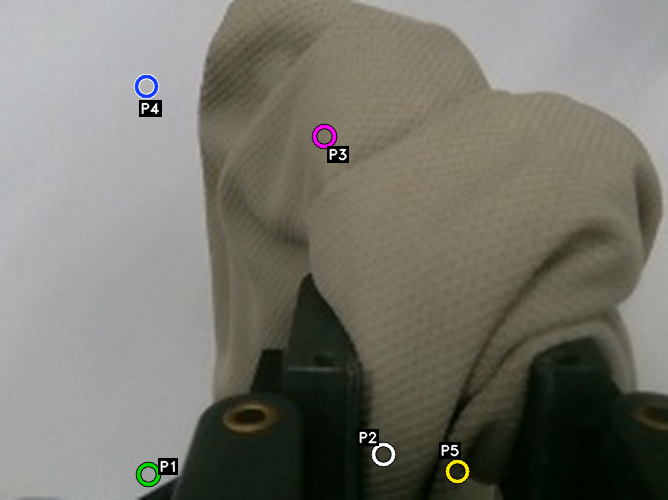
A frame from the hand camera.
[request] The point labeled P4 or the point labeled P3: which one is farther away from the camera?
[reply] point labeled P4
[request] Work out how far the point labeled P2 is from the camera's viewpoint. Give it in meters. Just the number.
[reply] 0.081
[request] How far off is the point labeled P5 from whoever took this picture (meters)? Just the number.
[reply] 0.084
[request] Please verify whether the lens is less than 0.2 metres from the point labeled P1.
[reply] No
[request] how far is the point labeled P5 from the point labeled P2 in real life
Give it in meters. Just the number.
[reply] 0.011
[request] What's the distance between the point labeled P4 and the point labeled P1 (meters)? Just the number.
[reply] 0.181
